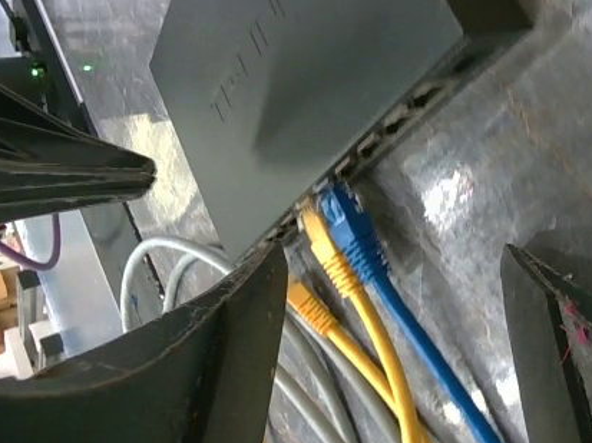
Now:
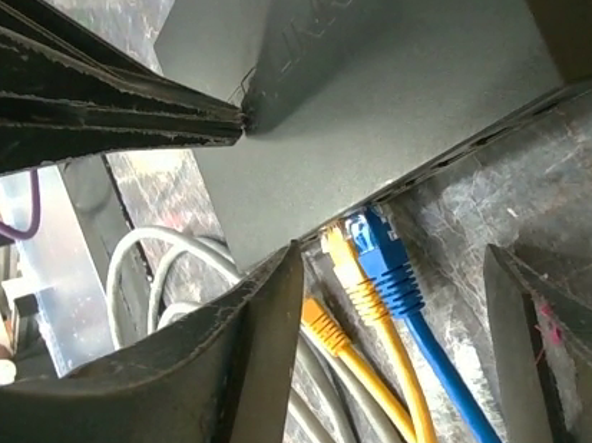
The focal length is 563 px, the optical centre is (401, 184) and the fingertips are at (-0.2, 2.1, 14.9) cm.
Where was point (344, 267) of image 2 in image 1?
[319, 243]
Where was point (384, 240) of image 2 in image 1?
[351, 211]
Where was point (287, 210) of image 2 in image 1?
[268, 192]
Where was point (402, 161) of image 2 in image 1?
[353, 129]
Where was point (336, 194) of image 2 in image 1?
[303, 169]
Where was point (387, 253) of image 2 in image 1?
[353, 222]
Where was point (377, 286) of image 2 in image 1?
[348, 255]
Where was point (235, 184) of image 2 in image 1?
[219, 173]
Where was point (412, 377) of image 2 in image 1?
[386, 341]
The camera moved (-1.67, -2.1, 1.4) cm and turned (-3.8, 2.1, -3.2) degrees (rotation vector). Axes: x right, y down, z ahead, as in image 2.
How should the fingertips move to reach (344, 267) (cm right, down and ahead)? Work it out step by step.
Same point in image 1: (319, 243)
Lens distortion: small
Without the rotation = (319, 243) rotated by (3.8, -2.1, 3.2) degrees = (296, 200)
Disparity in y = 200 - 267 = -67 px
Pixels from centre = 200 - 184 = 16 px
Depth = (focal length × move down - pixels from centre × move ahead) / disparity = (563 × (-2.1) - 16 × 1.4) / (-67) = (-1182.3 - 22.4) / (-67) = -1204.7 / (-67) = 18.0 cm
Right of the camera = (x - centre x) × depth / focal length = (344 - 401) × 18.0 / 563 = -1.8 cm
Down from the camera = (y - centre y) × depth / focal length = (267 - 184) × 18.0 / 563 = 2.7 cm
Offset = (right, down, depth) - fingertips = (-1.8, 2.7, 18.0) - (-0.2, 2.1, 14.9) = (-1.6, 0.6, 3.1) cm
Between the fingers? no
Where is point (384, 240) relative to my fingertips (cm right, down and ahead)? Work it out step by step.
Same point in image 1: (351, 211)
Lens distortion: small
Without the rotation = (351, 211) rotated by (3.8, -2.1, 3.2) degrees = (330, 170)
Disparity in y = 170 - 240 = -70 px
Pixels from centre = 170 - 184 = -14 px
Depth = (focal length × move down - pixels from centre × move ahead) / disparity = (563 × (-2.1) - (-14) × 1.4) / (-70) = (-1182.3 - (-19.6)) / (-70) = -1162.7 / (-70) = 16.6 cm
Right of the camera = (x - centre x) × depth / focal length = (384 - 401) × 16.6 / 563 = -0.5 cm
Down from the camera = (y - centre y) × depth / focal length = (240 - 184) × 16.6 / 563 = 1.7 cm
Offset = (right, down, depth) - fingertips = (-0.5, 1.7, 16.6) - (-0.2, 2.1, 14.9) = (-0.3, -0.4, 1.7) cm
Between the fingers? maybe
